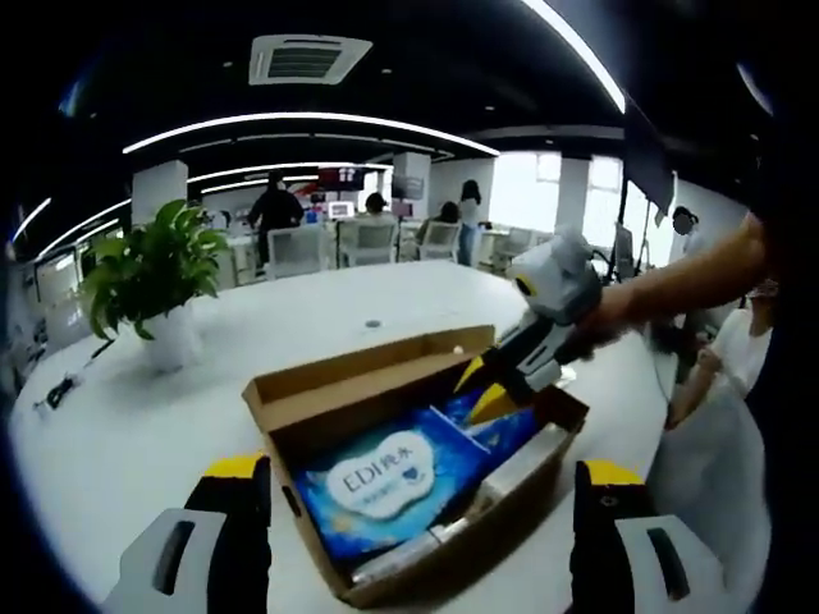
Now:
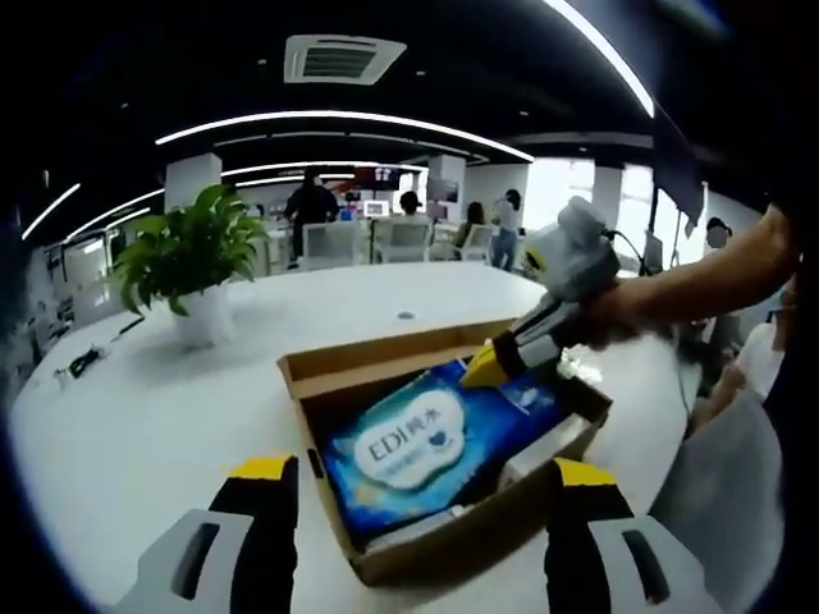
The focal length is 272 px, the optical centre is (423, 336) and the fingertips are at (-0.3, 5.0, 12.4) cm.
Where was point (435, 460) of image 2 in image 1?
[409, 492]
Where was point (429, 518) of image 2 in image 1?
[409, 543]
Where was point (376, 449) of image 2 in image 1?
[351, 481]
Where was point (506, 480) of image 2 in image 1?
[481, 503]
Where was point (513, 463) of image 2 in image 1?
[490, 482]
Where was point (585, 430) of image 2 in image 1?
[563, 440]
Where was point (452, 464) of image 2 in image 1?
[425, 496]
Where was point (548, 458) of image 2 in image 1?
[529, 473]
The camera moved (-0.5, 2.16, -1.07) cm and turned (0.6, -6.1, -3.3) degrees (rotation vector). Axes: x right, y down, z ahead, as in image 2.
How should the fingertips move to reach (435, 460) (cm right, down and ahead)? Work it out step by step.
Match in image 1: (409, 492)
Lens distortion: too large to triangulate
Depth by eye ≈ 21.6 cm
Right of the camera ≈ 1.0 cm
Down from the camera ≈ 10.6 cm
From the fingertips = (right, down, depth) − fingertips = (1.0, 10.6, 21.6) − (-0.3, 5.0, 12.4) = (1.3, 5.6, 9.2) cm
Would closing now pinch that exact spot? no
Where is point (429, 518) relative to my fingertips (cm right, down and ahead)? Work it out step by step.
Match in image 1: (409, 543)
Lens distortion: too large to triangulate
Depth by eye ≈ 18.7 cm
Right of the camera ≈ 0.5 cm
Down from the camera ≈ 15.0 cm
From the fingertips = (right, down, depth) − fingertips = (0.5, 15.0, 18.7) − (-0.3, 5.0, 12.4) = (0.8, 10.0, 6.3) cm
Would closing now pinch that exact spot? no
